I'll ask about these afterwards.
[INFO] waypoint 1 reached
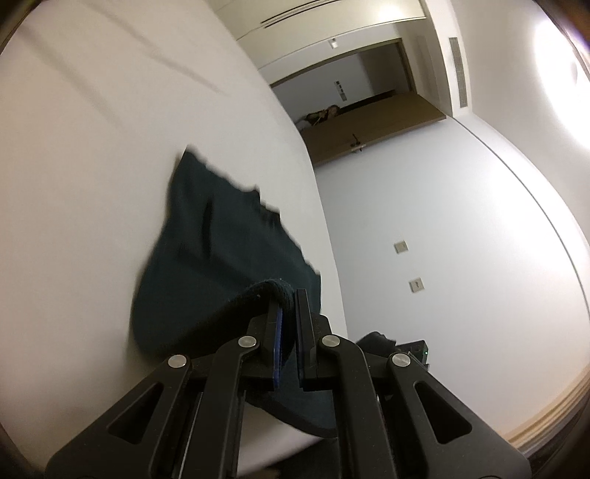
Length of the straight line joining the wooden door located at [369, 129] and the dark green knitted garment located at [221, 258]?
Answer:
Around 269 cm.
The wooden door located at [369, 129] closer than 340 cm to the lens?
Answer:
Yep.
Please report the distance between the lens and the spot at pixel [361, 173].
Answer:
Around 223 cm.
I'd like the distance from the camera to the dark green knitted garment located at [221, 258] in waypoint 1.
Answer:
Around 30 cm.
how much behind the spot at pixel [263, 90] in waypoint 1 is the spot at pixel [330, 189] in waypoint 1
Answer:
Around 123 cm.
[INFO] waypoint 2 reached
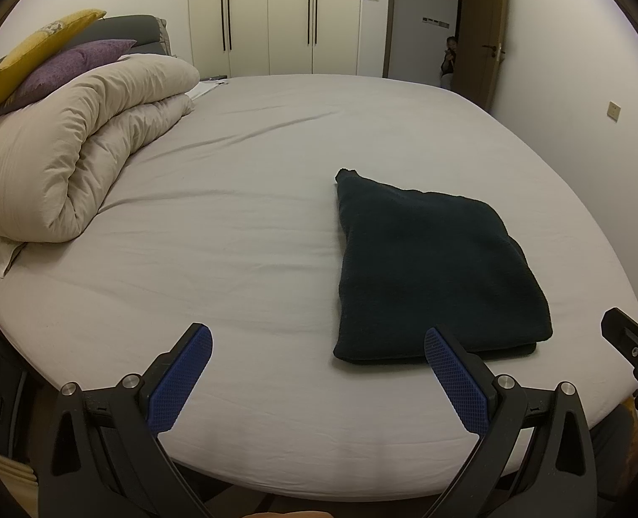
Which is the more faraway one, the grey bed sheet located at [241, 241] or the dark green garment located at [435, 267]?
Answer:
The grey bed sheet.
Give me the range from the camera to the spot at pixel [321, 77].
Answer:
Around 123 cm.
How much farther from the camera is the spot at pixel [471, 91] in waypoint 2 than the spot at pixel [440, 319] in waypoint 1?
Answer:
70 cm.
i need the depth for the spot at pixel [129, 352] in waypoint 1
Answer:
Around 14 cm.
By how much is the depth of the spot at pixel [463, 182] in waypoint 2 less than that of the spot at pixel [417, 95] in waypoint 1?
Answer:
187 cm.
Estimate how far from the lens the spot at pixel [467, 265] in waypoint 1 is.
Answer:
Around 127 cm.
